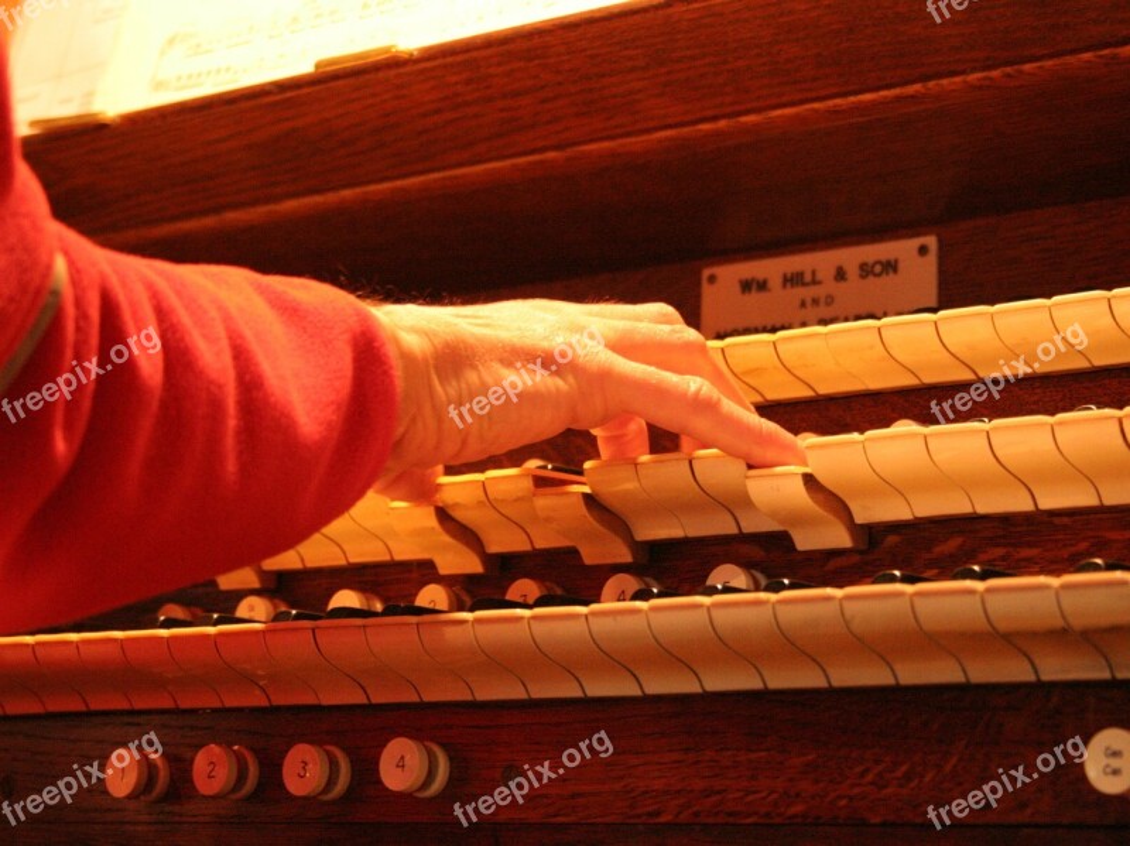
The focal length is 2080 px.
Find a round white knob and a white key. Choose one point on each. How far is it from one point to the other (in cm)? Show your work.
Round white knob: pixel (414, 767), depth ≈ 77.5 cm
White key: pixel (899, 634), depth ≈ 69.7 cm
Offset across the image ≈ 17.7 cm
Depth offset = 77.5 - 69.7 = 7.8 cm
Distance = √(offset across the image² + depth offset²) = √(17.7² + 7.8²) = 19.3 cm
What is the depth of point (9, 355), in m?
0.603
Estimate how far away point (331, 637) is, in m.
0.784
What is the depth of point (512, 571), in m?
0.859
